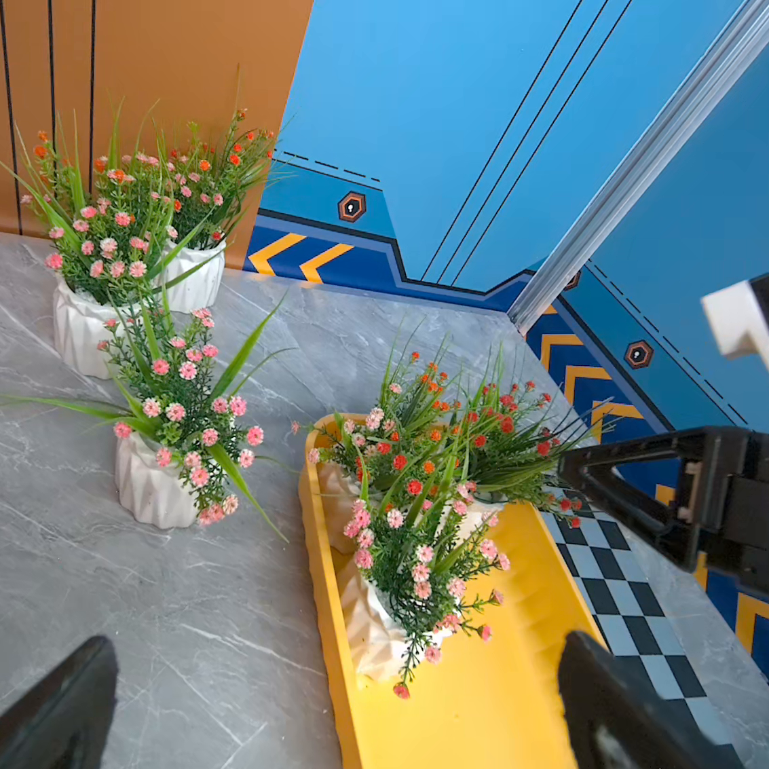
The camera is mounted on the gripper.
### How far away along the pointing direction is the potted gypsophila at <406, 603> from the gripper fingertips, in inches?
Around 6.0 in

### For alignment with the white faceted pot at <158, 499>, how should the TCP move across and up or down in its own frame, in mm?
141 mm to the left, 135 mm down

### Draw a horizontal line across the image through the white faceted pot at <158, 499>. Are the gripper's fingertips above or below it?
Below

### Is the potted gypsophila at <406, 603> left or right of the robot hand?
Right

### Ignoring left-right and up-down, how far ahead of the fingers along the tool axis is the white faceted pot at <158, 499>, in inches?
Around 8.6 in

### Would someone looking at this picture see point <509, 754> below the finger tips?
Yes

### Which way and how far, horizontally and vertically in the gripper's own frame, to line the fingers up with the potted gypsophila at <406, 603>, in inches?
1.7 in to the right, 6.5 in down

